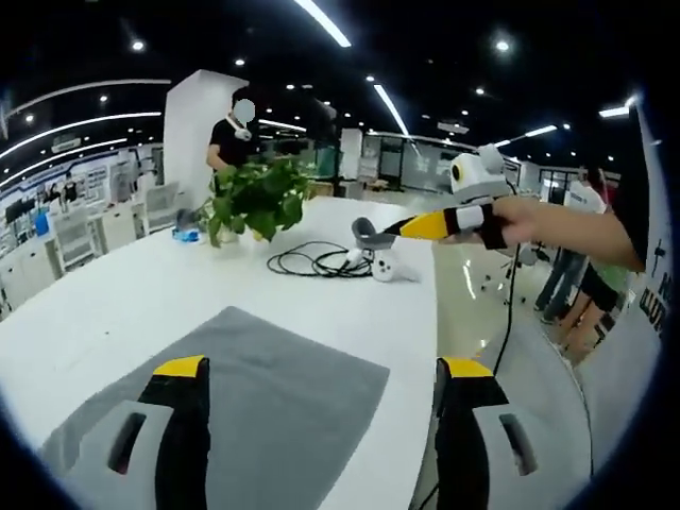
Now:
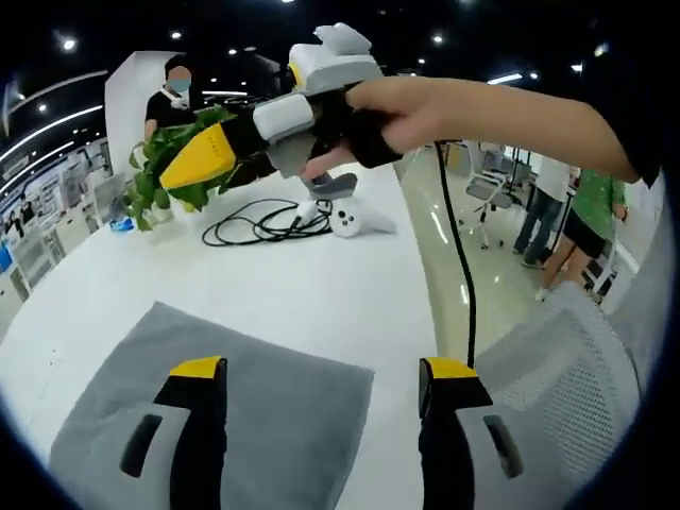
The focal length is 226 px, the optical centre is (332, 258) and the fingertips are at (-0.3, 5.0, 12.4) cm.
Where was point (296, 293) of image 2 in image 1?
[343, 316]
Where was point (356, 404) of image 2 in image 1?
[372, 393]
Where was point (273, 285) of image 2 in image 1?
[327, 308]
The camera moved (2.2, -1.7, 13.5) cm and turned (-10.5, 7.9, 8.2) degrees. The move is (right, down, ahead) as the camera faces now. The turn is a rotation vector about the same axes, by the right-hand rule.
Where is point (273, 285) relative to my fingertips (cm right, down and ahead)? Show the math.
Match in image 1: (327, 308)
Lens distortion: too large to triangulate
Depth by eye: about 33.4 cm
Right of the camera: about -8.9 cm
Down from the camera: about 4.0 cm
From the fingertips = (right, down, depth) - fingertips = (-8.9, 4.0, 33.4) - (-0.3, 5.0, 12.4) = (-8.6, -1.0, 21.0) cm
Between the fingers? no
